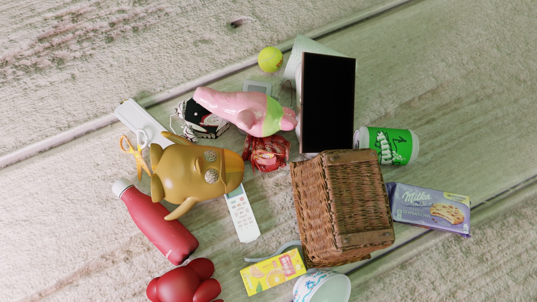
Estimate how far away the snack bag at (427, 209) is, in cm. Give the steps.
Edge pixels: (389, 201), (470, 217)
True span ≈ 19.5 cm
Span in the image = √((470 - 389)² + (217 - 201)²) = 83 px
Focal length ≈ 380 px
Distance from the camera = focal length × true span / span in the image = 380 × 19.5 / 83 = 89.3 cm
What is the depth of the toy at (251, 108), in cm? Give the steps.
Edge pixels: (198, 87), (276, 131)
True span ≈ 20.3 cm
Span in the image = √((276 - 198)² + (131 - 87)²) = 90 px
Distance from the camera = focal length × true span / span in the image = 380 × 20.3 / 90 = 85.7 cm
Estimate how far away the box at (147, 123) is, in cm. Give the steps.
Edge pixels: (120, 103), (167, 146)
True span ≈ 15.6 cm
Span in the image = √((167 - 120)² + (146 - 103)²) = 64 px
Distance from the camera = focal length × true span / span in the image = 380 × 15.6 / 64 = 92.6 cm
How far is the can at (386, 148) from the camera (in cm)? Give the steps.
Edge pixels: (353, 143), (419, 148)
True span ≈ 15.9 cm
Span in the image = √((419 - 353)² + (148 - 143)²) = 66 px
Distance from the camera = focal length × true span / span in the image = 380 × 15.9 / 66 = 91.5 cm
